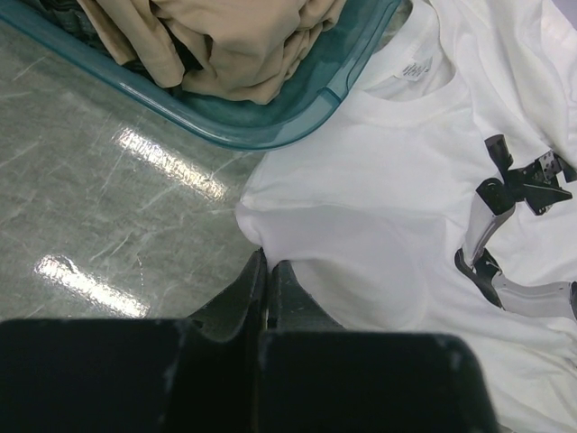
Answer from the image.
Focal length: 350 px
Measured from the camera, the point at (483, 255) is 35.7 centimeters away.
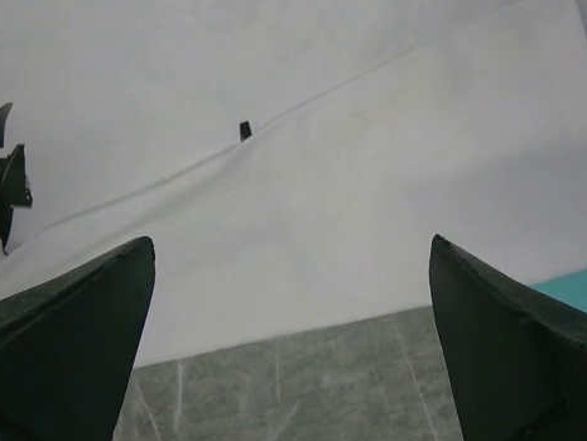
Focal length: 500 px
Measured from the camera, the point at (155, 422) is 38.9 centimeters away.
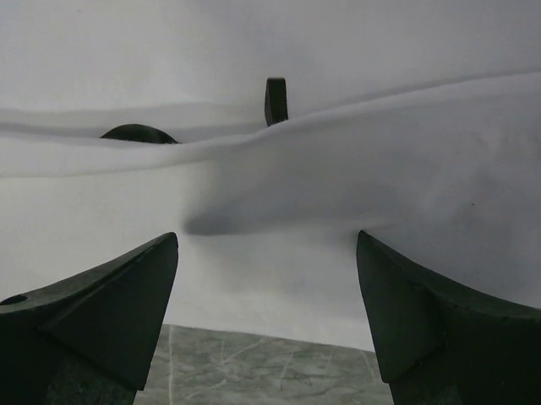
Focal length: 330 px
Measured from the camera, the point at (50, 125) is 14.9 centimeters away.
